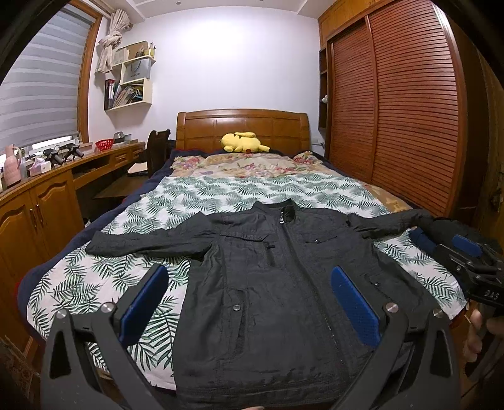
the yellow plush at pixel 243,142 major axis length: 15 inches.
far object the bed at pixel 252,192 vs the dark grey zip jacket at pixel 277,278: The bed.
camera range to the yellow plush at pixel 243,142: 70 inches.
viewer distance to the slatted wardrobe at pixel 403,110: 29 inches.
